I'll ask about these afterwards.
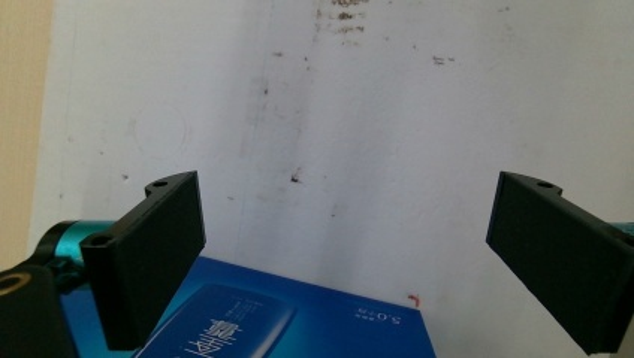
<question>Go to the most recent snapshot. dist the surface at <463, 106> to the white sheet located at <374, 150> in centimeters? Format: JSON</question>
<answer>{"answer_cm": 7.4}</answer>
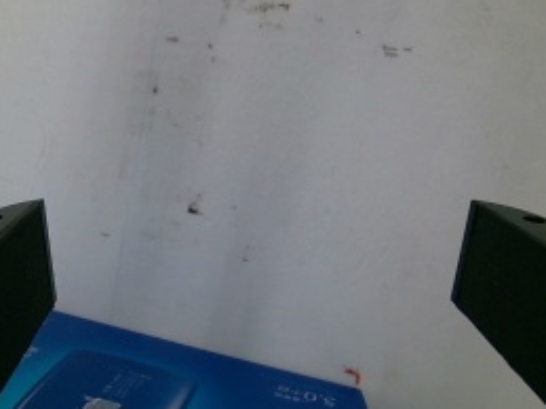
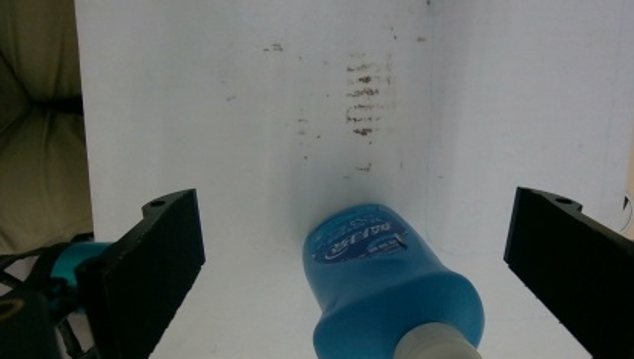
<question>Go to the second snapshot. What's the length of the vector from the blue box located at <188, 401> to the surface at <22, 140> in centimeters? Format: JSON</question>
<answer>{"answer_cm": 19.3}</answer>
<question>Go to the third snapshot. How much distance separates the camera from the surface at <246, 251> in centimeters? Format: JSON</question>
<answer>{"answer_cm": 30.8}</answer>
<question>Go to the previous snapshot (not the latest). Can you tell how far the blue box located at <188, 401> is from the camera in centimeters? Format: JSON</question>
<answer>{"answer_cm": 21.0}</answer>
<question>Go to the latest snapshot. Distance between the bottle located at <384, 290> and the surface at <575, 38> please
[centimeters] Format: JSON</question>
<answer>{"answer_cm": 31.3}</answer>
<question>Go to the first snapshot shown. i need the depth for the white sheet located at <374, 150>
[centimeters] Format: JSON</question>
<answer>{"answer_cm": 26.0}</answer>
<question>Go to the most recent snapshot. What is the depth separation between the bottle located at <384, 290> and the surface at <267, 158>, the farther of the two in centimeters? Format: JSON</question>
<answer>{"answer_cm": 14.6}</answer>
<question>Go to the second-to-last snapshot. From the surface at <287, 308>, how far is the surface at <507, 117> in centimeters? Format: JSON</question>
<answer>{"answer_cm": 16.4}</answer>
